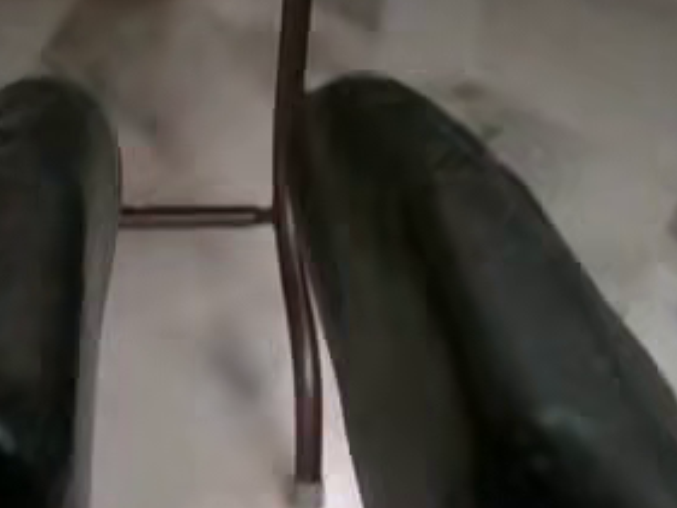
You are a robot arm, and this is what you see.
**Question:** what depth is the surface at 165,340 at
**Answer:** 830 mm.

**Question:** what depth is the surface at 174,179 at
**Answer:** 859 mm.

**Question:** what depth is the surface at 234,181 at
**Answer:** 882 mm.

